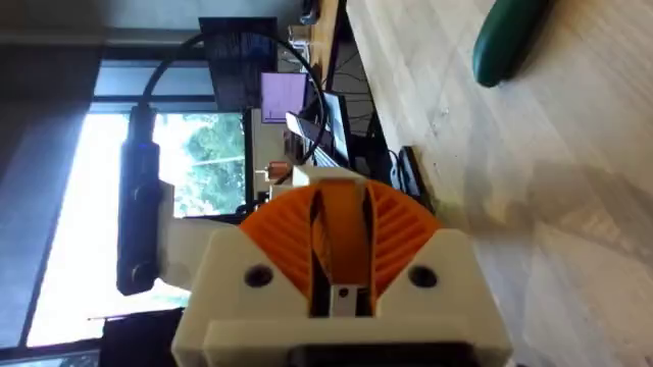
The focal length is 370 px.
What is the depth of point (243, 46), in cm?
199.9
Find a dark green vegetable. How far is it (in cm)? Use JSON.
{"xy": [510, 41], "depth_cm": 27.1}
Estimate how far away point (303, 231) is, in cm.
13.4
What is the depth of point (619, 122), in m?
0.21
